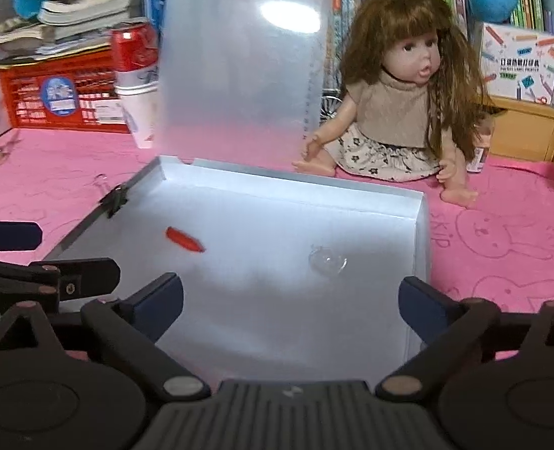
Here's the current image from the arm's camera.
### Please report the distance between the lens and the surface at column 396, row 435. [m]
About 0.047 m.

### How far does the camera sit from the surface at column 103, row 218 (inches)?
13.9 in, roughly.

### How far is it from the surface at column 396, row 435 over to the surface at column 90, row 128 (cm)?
Around 67.9 cm, point to point.

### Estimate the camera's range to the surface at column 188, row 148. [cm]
Close to 48.1 cm.

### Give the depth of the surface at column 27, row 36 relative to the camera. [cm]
Roughly 50.5 cm.

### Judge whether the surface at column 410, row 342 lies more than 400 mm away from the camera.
No

